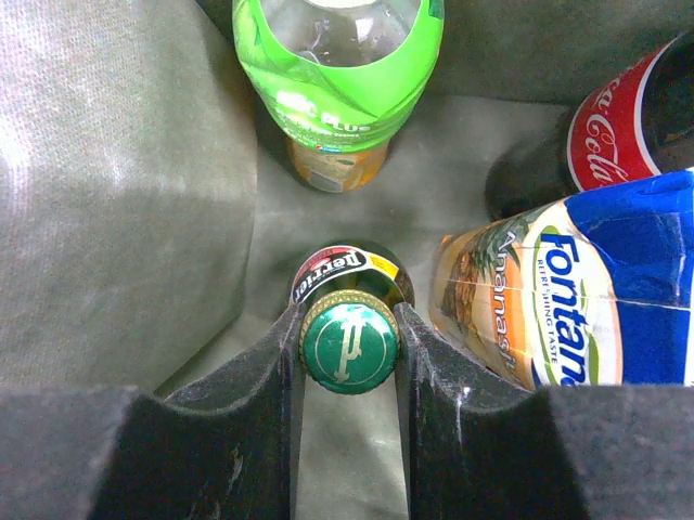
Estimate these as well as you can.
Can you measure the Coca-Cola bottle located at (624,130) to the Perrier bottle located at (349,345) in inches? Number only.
5.0
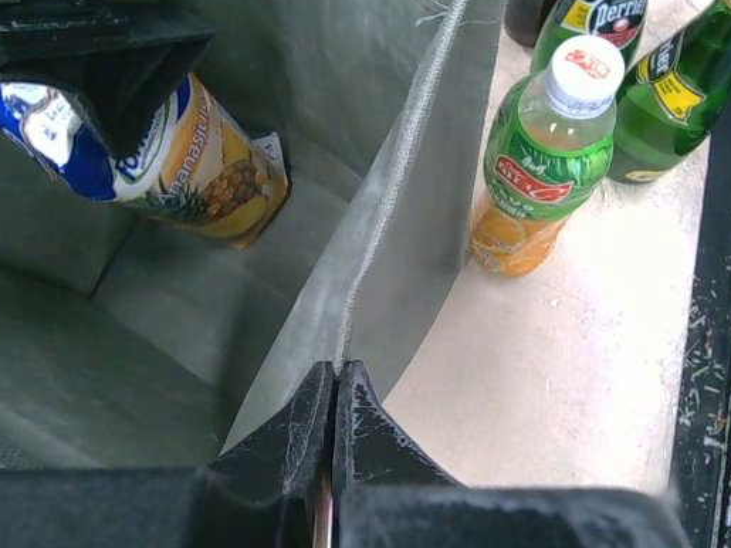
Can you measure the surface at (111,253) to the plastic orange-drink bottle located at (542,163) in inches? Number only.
13.7
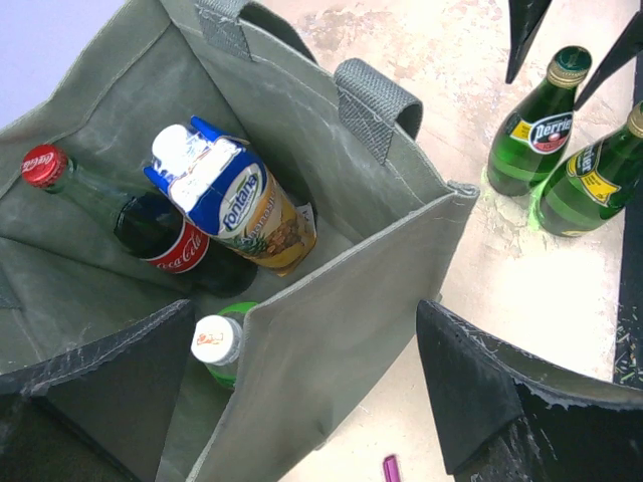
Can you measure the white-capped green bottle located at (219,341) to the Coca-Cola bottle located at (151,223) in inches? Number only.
5.2
